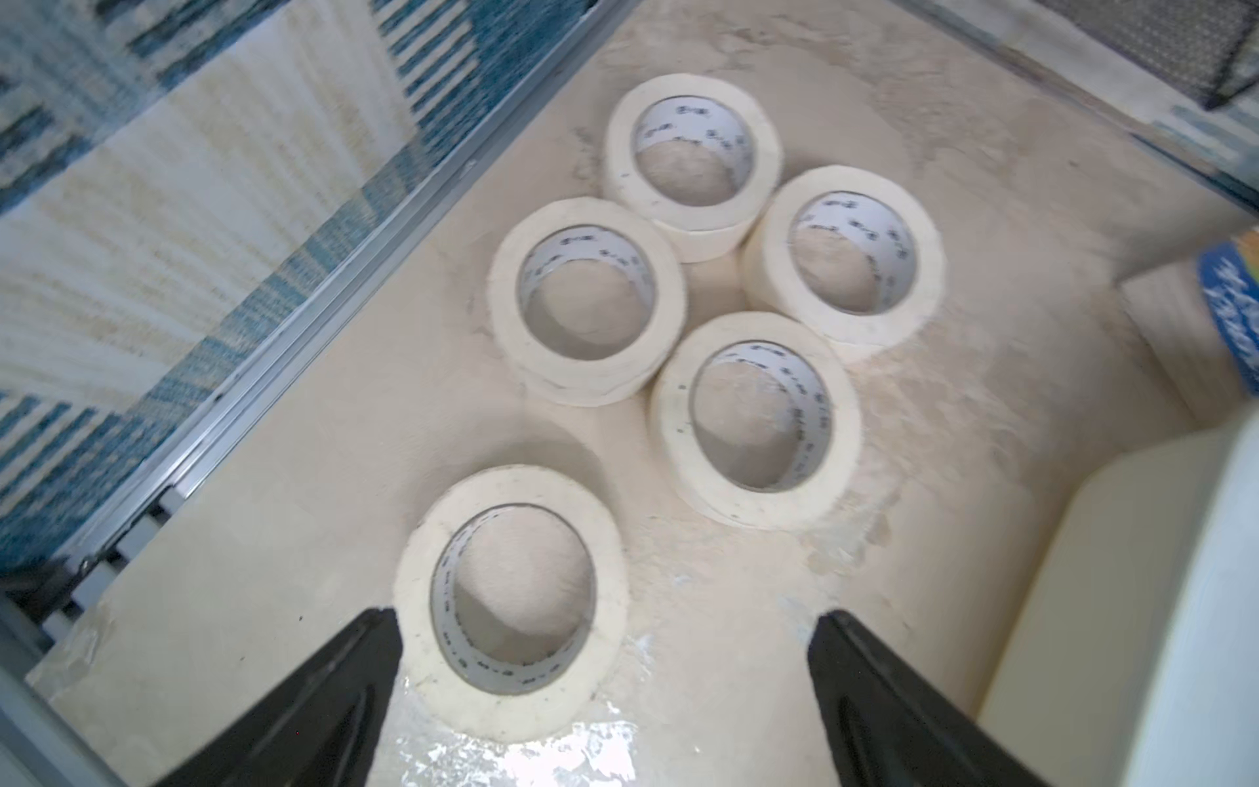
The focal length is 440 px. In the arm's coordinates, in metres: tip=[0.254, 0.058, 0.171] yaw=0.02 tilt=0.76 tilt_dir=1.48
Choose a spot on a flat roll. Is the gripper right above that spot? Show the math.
Flat roll: pixel (511, 476)
Where the gripper would land: (587, 569)
Offset right in the picture ≈ -0.039 m
Offset up in the picture ≈ 0.043 m
Picture right, in the arm's axes = (cos(yaw), sin(yaw)) = (cos(0.02), sin(0.02)) = (1.000, 0.020)
Picture up, in the arm's axes = (-sin(yaw), cos(yaw)) = (-0.020, 1.000)
Move = offset right * picture right + offset up * picture up = -0.039 * (1.000, 0.020) + 0.043 * (-0.020, 1.000) = (-0.040, 0.042) m
New position = tip + move = (0.254, 0.058) + (-0.040, 0.042) = (0.214, 0.100) m
Distance to move = sqrt((-0.040)^2 + 0.042^2) = 0.058 m
Lined up (within 0.02 m)? 0.058 >= 0.02, so no
